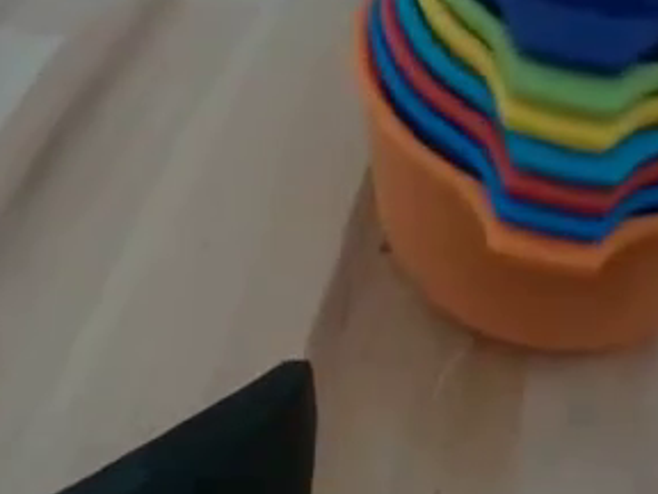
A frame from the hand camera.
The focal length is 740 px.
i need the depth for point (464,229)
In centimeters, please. 11.9 centimeters
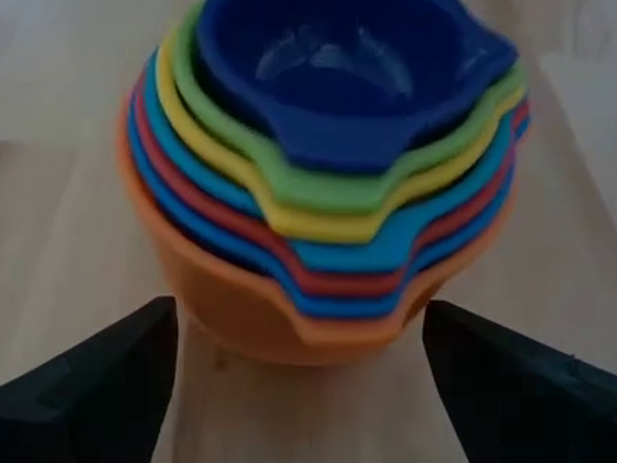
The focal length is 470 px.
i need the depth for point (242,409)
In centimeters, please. 11.3 centimeters
